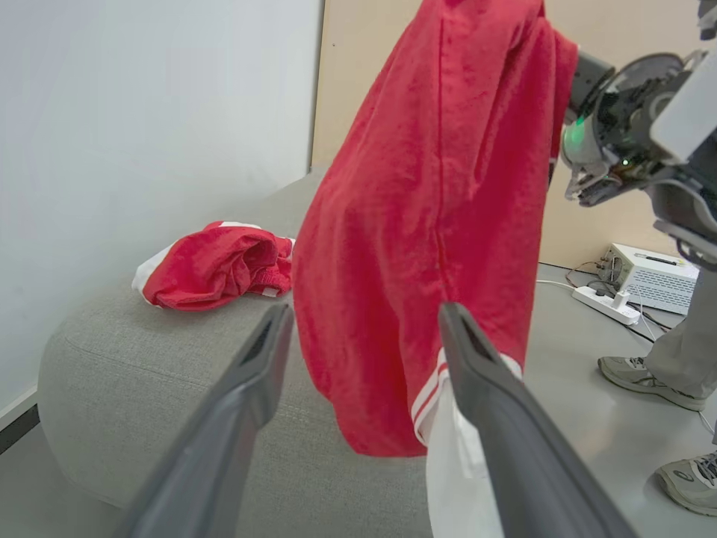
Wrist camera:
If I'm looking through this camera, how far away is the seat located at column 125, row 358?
Somewhere near 377 millimetres.
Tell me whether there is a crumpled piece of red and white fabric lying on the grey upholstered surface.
Yes, a crumpled piece of red and white fabric is lying on it.
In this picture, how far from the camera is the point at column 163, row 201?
I'd say 829 millimetres.
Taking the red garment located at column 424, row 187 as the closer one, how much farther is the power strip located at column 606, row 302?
The power strip located at column 606, row 302 is farther by 1147 millimetres.
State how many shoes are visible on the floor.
Two shoes are visible on the floor.
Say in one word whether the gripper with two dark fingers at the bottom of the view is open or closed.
Open
